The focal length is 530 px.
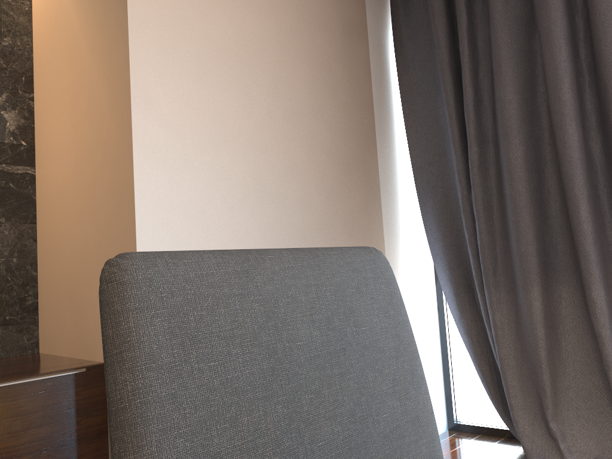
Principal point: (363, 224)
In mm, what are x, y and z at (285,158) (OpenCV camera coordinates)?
(-329, -278, 2208)

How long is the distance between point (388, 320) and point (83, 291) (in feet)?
5.52

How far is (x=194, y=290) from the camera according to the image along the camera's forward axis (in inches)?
18.5

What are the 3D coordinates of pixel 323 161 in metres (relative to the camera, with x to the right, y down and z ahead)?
(-0.19, -0.29, 2.40)

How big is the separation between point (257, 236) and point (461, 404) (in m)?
1.68

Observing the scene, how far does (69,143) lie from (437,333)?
6.78 feet

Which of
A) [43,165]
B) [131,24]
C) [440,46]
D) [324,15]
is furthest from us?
[440,46]

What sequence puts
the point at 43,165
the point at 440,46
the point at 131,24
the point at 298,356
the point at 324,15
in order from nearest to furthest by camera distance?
the point at 298,356
the point at 131,24
the point at 43,165
the point at 324,15
the point at 440,46

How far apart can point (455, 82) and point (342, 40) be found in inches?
24.9

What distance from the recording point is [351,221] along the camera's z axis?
8.23 feet

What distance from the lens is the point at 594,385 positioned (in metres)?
2.23

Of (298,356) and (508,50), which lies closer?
(298,356)

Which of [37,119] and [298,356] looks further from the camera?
[37,119]

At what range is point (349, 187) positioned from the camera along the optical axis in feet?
8.30

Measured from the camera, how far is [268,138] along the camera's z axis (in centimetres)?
214

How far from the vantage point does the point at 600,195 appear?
92.7 inches

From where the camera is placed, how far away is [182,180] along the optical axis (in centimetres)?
180

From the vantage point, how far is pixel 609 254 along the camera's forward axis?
2304 mm

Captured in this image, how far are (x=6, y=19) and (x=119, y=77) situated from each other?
1.03 metres

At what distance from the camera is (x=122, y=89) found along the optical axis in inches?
68.2

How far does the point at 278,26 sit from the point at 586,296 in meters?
1.74

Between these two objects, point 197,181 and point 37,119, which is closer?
point 197,181

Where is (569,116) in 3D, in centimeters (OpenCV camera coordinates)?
(90, -47, 231)
